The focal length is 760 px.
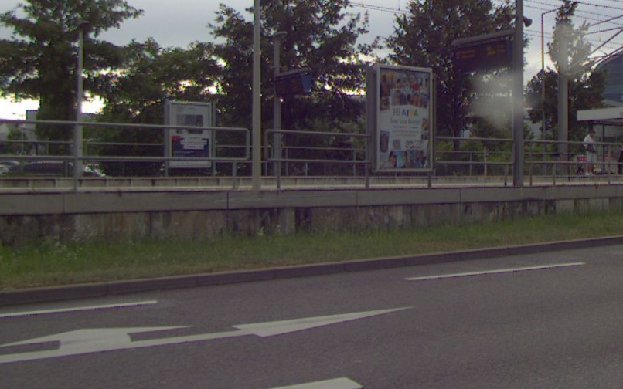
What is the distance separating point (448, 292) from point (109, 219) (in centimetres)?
507

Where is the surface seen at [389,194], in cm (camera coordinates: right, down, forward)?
(139, 0, 1337)

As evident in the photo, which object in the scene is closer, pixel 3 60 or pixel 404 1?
pixel 3 60

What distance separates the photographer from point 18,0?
33.1 meters

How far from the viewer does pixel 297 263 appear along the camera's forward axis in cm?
942

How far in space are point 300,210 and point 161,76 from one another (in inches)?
1143

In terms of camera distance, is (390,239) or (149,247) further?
(390,239)

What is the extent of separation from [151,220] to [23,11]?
27209mm

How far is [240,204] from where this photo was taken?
11.8 meters

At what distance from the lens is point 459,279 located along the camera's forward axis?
872cm

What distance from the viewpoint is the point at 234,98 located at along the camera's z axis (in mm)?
39601

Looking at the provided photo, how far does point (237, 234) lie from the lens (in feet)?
36.5

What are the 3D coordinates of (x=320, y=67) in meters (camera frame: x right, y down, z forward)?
(0.47, -5.96, 36.86)

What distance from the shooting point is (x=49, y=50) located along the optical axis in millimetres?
33185

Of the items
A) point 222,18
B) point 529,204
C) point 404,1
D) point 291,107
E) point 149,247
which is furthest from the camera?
point 404,1

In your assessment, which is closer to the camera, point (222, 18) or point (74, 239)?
point (74, 239)

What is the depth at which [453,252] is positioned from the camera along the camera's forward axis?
424 inches

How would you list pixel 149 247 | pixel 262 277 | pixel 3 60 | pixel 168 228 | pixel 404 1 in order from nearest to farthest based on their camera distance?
pixel 262 277 → pixel 149 247 → pixel 168 228 → pixel 3 60 → pixel 404 1

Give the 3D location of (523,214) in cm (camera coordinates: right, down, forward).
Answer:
(411, 37, 1452)

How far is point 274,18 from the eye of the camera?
124ft

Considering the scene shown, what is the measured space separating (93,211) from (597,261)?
6883 mm

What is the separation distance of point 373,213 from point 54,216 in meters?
5.28

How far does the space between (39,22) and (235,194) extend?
22752mm
